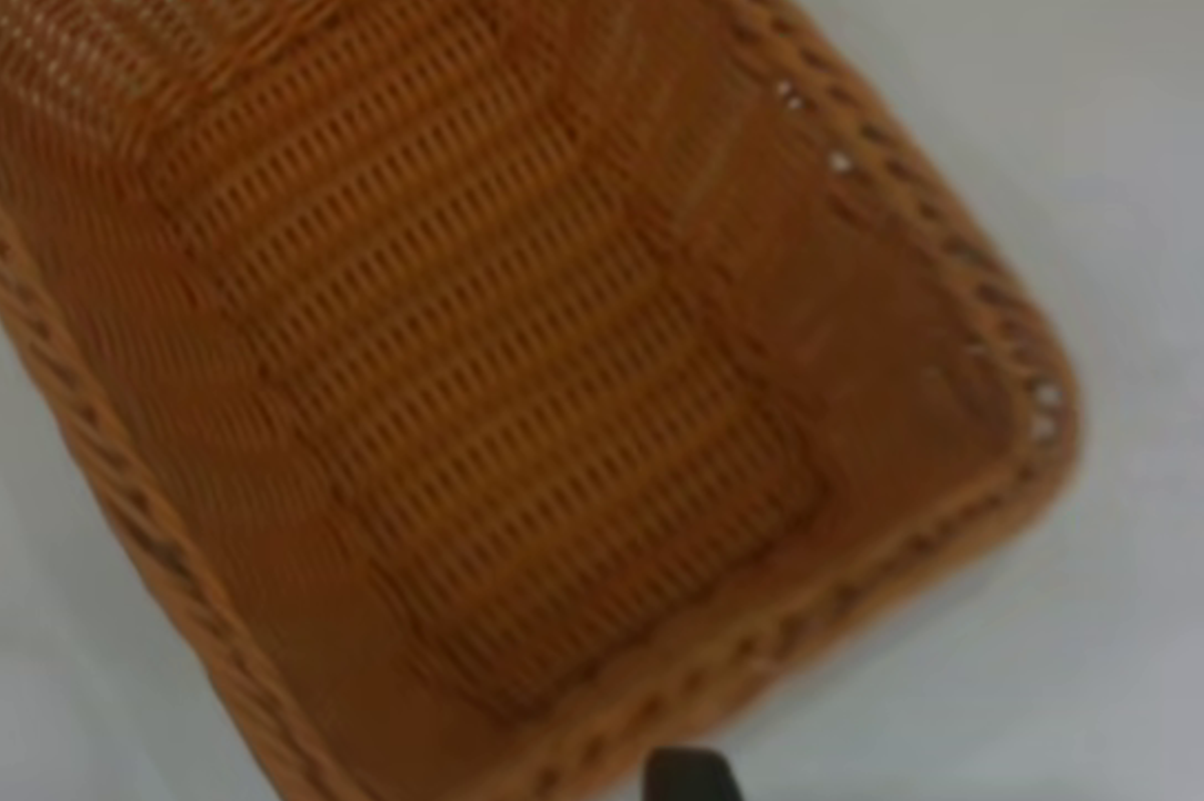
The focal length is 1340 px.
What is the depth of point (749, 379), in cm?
38.8
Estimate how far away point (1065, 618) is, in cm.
36.4
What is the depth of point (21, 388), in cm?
42.3
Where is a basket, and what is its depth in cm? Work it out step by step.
Location: (78, 410)
Edges: (84, 475), (816, 30)
Size in the image = sqrt((816 - 84)^2 + (475 - 30)^2) = 857 px
Physical size ≈ 20.3 cm
Depth = focal length * physical size / size in the image = 1340 * 20.3 / 857 = 31.7 cm
